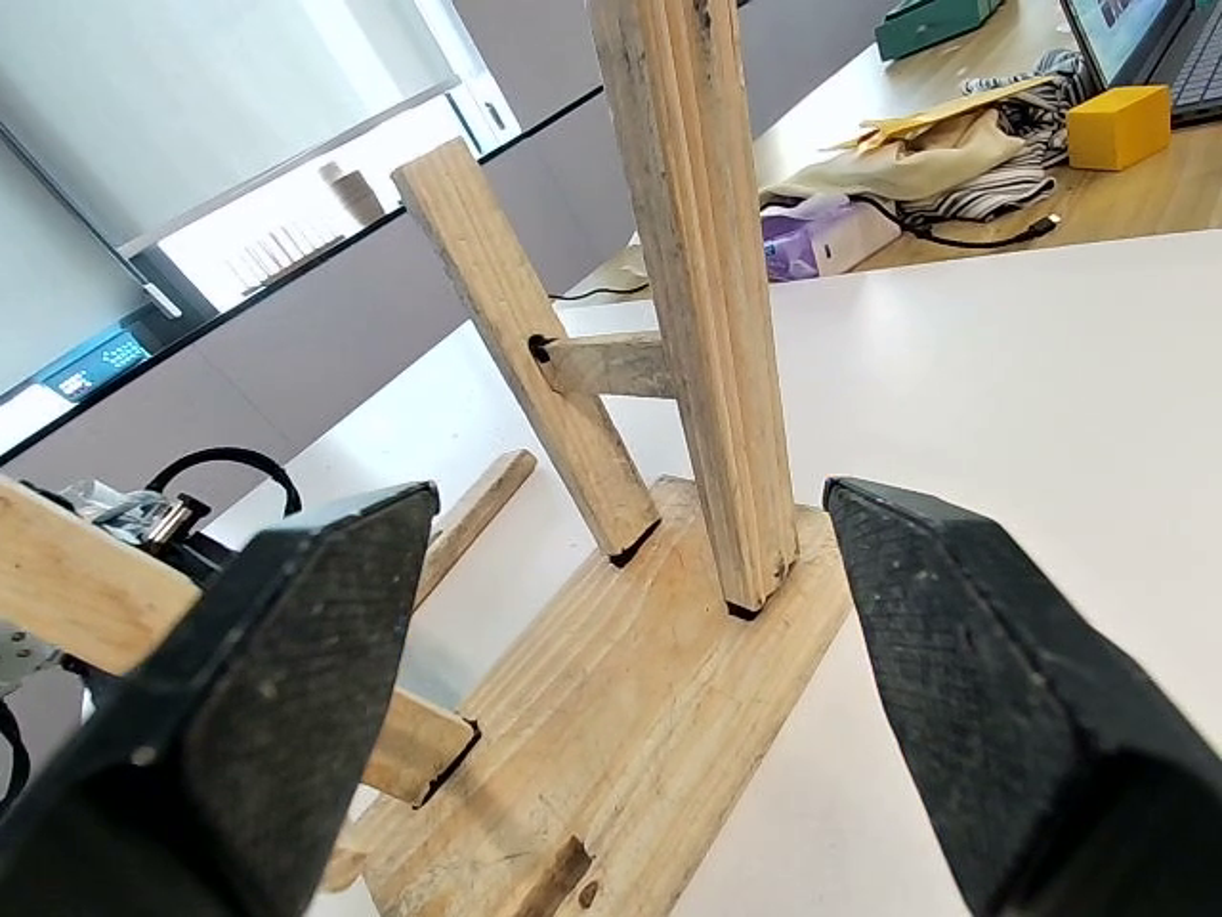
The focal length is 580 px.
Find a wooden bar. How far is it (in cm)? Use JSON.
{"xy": [443, 186], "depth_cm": 22.4}
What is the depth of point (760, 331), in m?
0.174
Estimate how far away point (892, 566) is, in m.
0.079
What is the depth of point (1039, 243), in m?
0.404
